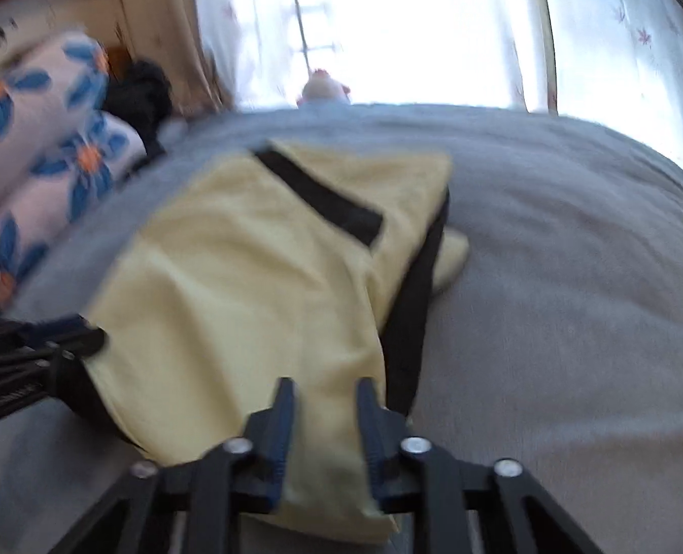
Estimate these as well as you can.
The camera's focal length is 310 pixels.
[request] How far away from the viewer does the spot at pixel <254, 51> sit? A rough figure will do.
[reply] Roughly 83 centimeters
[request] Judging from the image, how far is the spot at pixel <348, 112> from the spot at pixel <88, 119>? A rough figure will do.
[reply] Roughly 61 centimeters
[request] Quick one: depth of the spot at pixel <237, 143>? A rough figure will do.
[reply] Roughly 57 centimeters
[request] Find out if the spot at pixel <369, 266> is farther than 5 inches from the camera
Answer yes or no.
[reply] Yes
